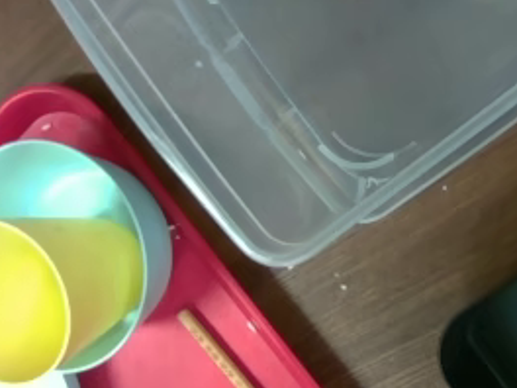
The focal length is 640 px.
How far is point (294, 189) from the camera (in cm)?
32.9
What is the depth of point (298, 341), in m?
0.346
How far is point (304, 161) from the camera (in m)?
0.327
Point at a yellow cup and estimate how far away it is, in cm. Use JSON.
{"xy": [30, 326], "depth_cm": 29.9}
